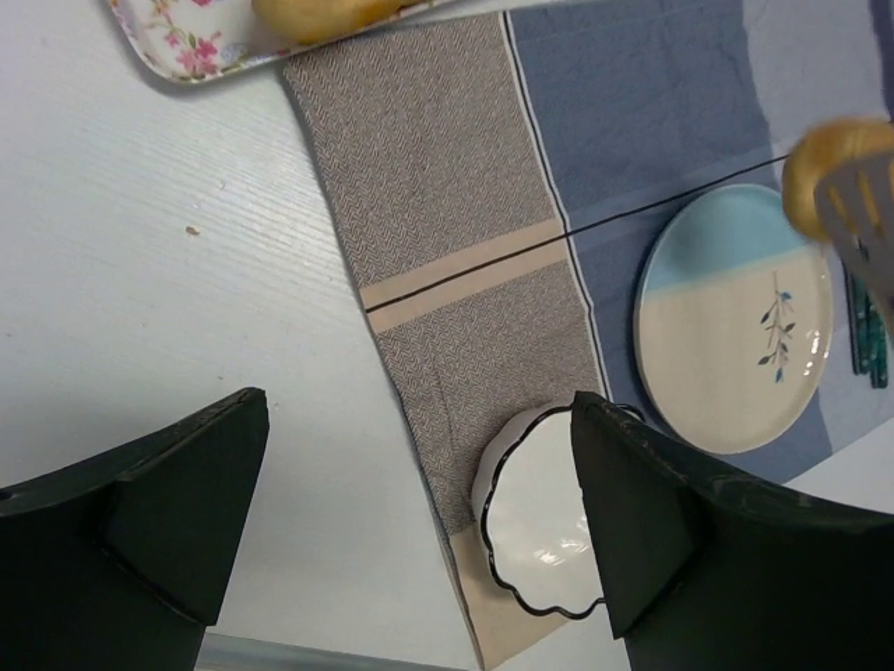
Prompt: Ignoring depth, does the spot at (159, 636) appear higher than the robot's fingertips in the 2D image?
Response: no

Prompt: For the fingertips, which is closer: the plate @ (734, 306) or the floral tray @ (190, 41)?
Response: floral tray

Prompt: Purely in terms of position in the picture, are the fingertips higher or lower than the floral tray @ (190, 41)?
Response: lower

